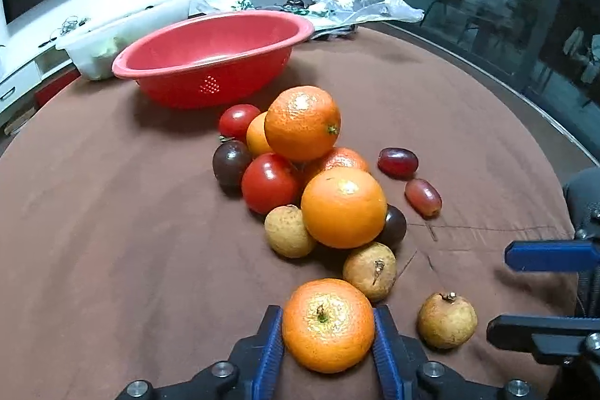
**Which is wider in real life, the orange fruit @ (329, 324) or the small tan fruit @ (446, 320)?**
The orange fruit.

**Which direction, right or left, would a robot push the small tan fruit @ (446, 320) to get it to the orange fruit @ (329, 324)?**
Left.

**If the gripper picked up the orange fruit @ (329, 324), would it bring it closer to the camera or farther from the camera to place it at the red bowl @ (219, 42)?**
Farther.

**Starting from the small tan fruit @ (446, 320), which way in the image do you go to reach the red bowl @ (219, 42): up or down?**
Up.

**In the picture, would the red bowl @ (219, 42) be moved right or left to get to the orange fruit @ (329, 324)?**
Right.

